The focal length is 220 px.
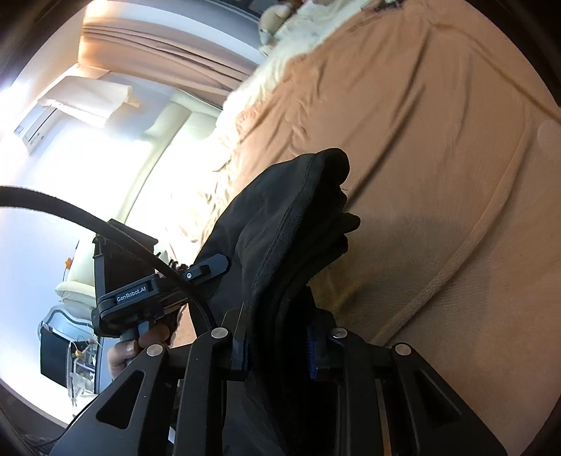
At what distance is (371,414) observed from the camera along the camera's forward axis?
0.127 feet

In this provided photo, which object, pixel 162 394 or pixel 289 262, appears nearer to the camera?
pixel 162 394

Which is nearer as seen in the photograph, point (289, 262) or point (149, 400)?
point (149, 400)

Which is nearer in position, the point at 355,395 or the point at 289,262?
the point at 355,395

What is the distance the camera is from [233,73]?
1169 millimetres

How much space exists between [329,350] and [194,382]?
1.84 inches

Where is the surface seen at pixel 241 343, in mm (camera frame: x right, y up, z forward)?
(-13, -39, 73)

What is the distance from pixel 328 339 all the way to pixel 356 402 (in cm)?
3.1

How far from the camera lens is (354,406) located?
0.042 m

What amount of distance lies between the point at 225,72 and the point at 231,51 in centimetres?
16.9

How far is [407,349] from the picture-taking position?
6.2 cm

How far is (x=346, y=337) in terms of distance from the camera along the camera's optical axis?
72mm

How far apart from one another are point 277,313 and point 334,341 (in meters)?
0.025

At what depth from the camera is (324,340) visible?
73 millimetres

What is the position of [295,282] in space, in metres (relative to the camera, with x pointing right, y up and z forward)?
(0.008, -0.018, 0.087)

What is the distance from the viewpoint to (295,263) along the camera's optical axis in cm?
8.8

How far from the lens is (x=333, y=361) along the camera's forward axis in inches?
2.56
